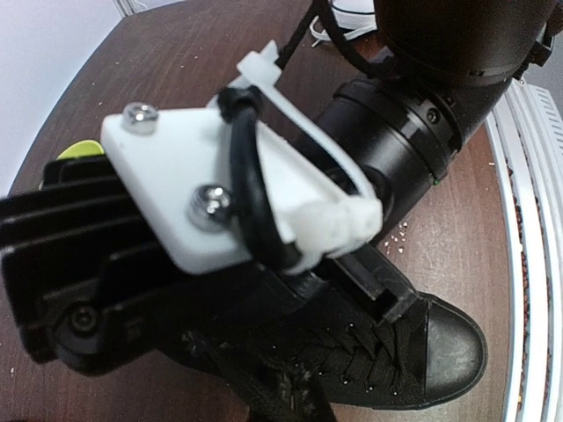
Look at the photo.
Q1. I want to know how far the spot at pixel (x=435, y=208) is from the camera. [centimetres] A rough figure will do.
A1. about 24 centimeters

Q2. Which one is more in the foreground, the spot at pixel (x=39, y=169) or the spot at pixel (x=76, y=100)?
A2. the spot at pixel (x=39, y=169)

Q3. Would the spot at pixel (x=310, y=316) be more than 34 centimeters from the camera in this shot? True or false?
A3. false

